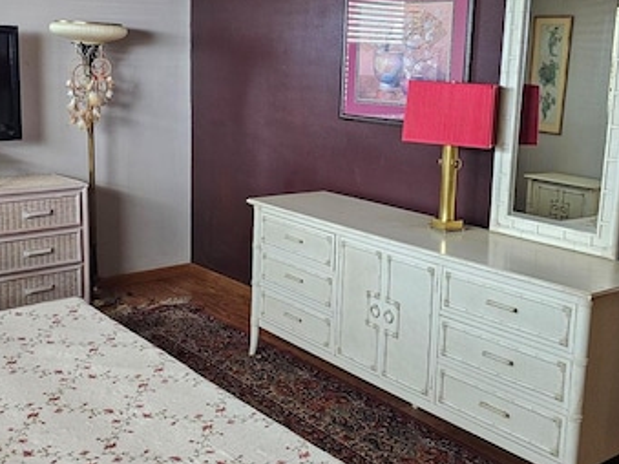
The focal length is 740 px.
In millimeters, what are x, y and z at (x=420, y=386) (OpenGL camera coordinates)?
(436, -600, -2932)

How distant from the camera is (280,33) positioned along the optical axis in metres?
4.27

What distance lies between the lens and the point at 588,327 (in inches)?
92.7

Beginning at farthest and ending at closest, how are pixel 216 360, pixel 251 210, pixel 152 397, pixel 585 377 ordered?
pixel 251 210, pixel 216 360, pixel 585 377, pixel 152 397

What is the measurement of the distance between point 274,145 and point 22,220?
146 centimetres

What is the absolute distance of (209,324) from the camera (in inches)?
169

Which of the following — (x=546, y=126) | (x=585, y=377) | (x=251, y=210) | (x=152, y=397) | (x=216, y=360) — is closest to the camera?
(x=152, y=397)

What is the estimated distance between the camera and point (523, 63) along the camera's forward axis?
2.96m

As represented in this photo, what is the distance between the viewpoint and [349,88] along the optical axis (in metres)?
3.86

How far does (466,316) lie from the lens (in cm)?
271

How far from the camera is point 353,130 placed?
3.90m

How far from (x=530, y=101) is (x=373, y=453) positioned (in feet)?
5.00

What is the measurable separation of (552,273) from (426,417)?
100cm

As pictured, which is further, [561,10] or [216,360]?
[216,360]

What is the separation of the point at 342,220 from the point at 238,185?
1.59 metres

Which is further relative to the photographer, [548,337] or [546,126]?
[546,126]

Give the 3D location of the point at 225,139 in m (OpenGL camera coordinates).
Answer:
(-0.54, 0.60, -4.81)

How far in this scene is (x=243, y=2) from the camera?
14.7 feet

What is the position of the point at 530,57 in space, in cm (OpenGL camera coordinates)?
(89, 70, -294)

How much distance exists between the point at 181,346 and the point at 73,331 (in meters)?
1.55

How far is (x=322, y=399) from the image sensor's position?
3377 millimetres

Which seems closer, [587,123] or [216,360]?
[587,123]

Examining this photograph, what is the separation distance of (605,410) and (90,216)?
3.13m
